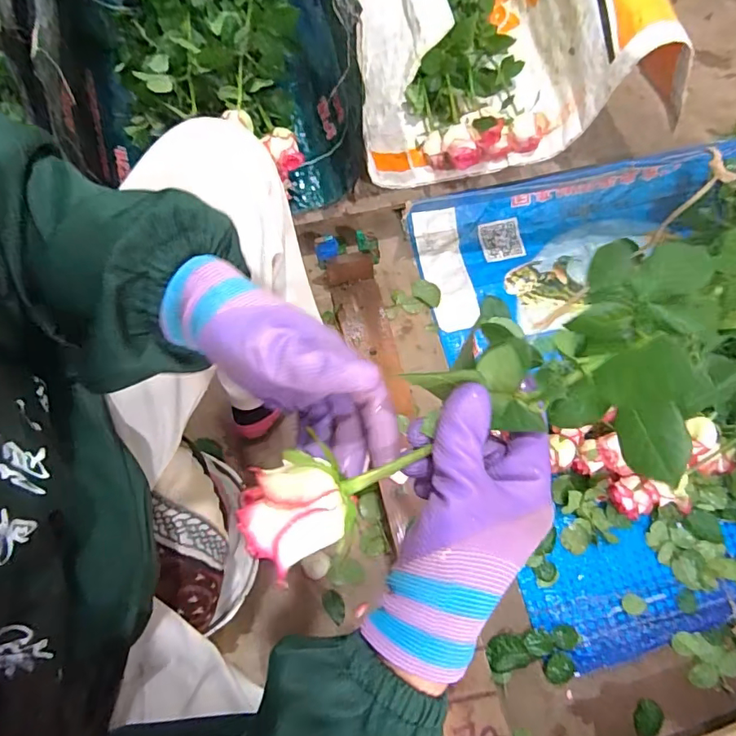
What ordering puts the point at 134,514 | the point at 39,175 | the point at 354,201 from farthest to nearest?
the point at 354,201
the point at 134,514
the point at 39,175

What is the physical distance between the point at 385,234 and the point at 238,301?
0.70 metres

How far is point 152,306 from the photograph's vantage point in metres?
0.30

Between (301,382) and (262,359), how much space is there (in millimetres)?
26

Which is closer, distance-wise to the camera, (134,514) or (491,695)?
(134,514)

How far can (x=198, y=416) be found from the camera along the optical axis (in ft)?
2.62

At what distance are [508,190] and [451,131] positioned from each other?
128 millimetres

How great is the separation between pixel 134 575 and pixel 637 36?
2.969 feet

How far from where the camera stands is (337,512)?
9.58 inches

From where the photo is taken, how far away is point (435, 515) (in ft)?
0.79

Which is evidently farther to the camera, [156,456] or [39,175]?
[156,456]

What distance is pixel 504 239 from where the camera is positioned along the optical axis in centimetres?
93.5

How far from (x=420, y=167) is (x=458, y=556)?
77.4 centimetres

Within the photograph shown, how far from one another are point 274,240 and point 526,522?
13.04 inches

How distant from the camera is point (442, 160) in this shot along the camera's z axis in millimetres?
859

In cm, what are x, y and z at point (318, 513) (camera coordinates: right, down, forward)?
(-2.4, 7.2, 23.7)

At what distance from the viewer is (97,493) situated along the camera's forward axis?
380 mm

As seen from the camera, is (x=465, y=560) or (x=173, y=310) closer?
(x=465, y=560)

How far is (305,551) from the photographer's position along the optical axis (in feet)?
0.80

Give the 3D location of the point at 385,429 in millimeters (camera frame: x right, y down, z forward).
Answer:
(10, 38, 288)

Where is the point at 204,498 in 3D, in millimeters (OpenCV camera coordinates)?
(-197, 160, 590)

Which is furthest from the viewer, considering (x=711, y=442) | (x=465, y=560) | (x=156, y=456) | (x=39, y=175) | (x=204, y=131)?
(x=711, y=442)

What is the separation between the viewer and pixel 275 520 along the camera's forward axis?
0.24 meters
